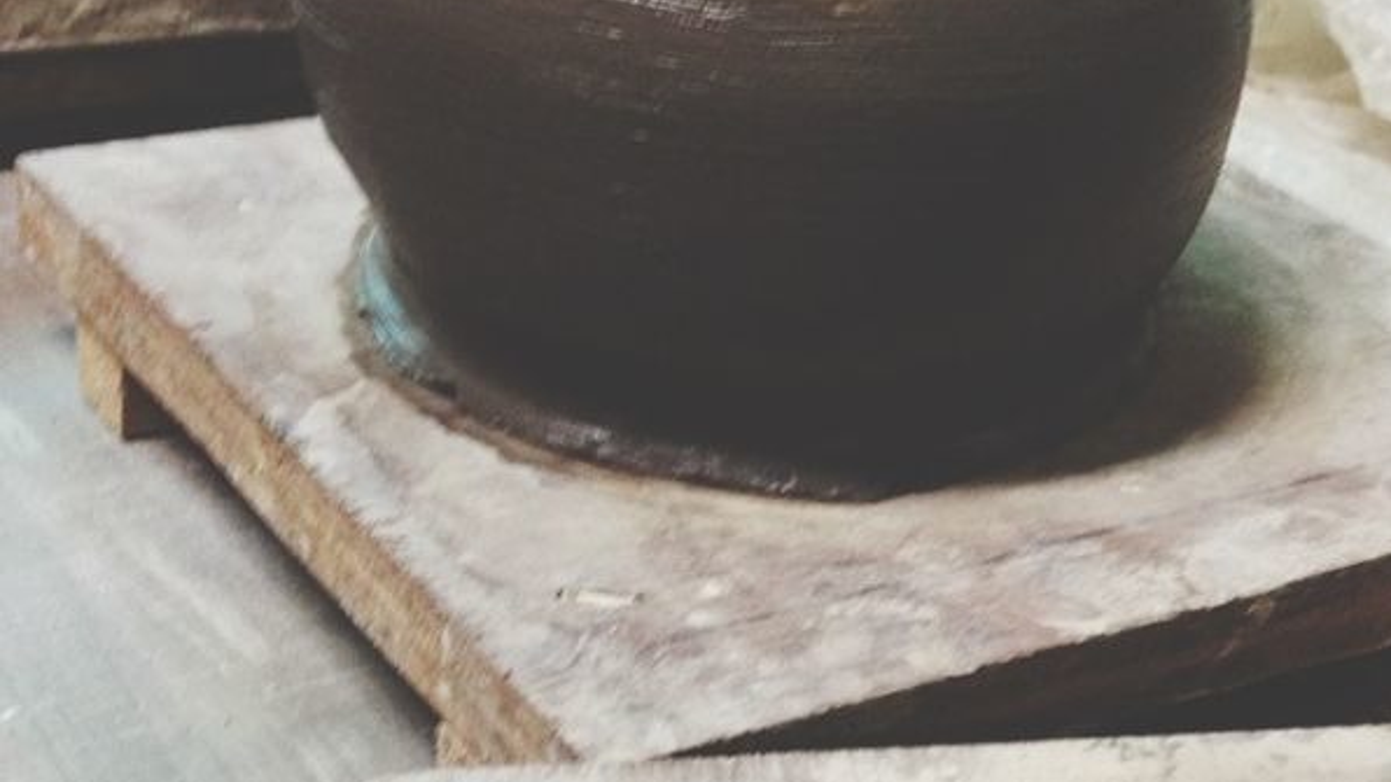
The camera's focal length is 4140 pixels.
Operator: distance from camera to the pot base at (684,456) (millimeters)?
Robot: 725 mm from the camera.
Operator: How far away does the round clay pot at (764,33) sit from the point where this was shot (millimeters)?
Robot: Around 682 mm.
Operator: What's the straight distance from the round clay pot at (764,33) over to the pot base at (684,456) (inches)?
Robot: Straight line: 3.2 in.
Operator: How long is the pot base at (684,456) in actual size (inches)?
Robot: I'd guess 5.2 in.
